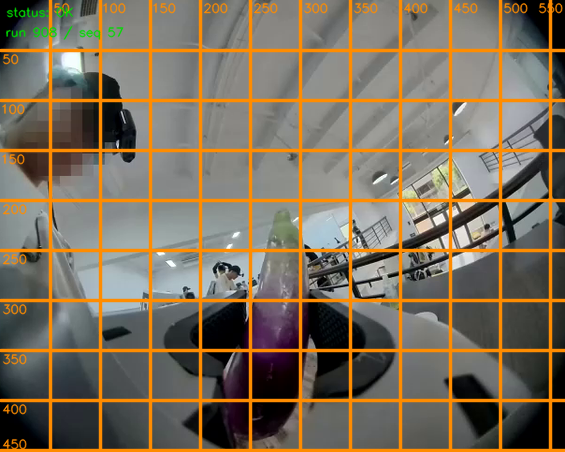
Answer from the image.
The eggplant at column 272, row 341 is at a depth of 0.07 metres.
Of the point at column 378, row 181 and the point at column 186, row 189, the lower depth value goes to the point at column 186, row 189.
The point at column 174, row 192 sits 2.04 metres from the camera.
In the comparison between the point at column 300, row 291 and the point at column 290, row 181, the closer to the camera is the point at column 300, row 291.
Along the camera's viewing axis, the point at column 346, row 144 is 3.77 metres out.
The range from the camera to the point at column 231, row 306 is 0.07 metres.
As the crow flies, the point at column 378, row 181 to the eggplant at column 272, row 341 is 4.53 metres.
